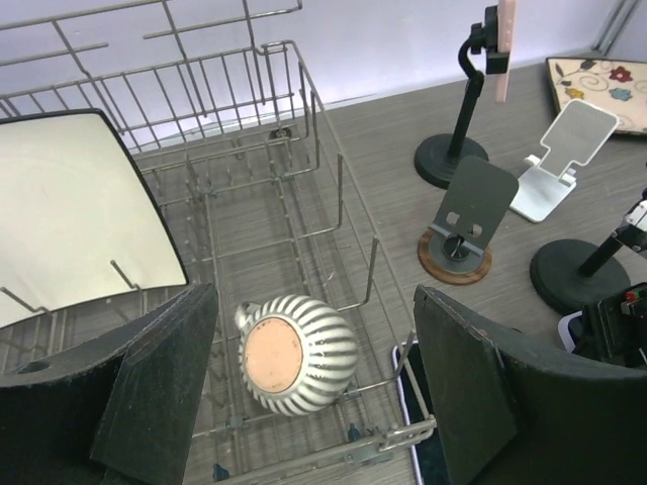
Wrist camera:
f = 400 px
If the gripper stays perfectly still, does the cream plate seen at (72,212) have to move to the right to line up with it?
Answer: yes
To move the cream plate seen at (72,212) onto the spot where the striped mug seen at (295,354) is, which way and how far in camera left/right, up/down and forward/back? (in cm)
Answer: right: 20.7, down: 11.4 and back: 5.0
